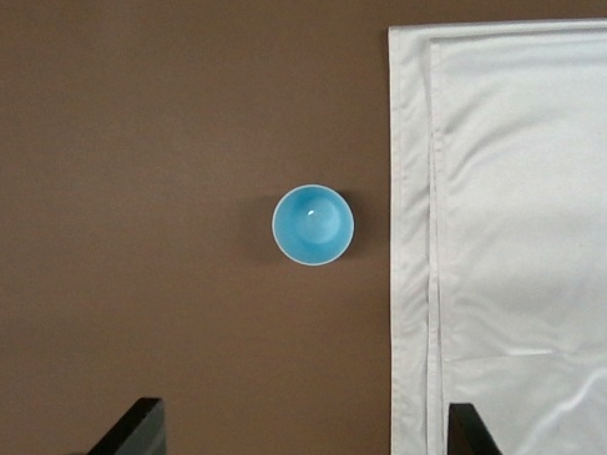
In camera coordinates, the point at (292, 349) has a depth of 550mm.
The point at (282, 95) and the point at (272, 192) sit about 106mm from each other.
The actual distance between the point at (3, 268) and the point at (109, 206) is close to 143mm.
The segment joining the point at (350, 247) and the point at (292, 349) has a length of 135mm.
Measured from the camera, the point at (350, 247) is 539mm away.
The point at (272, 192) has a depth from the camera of 542mm.
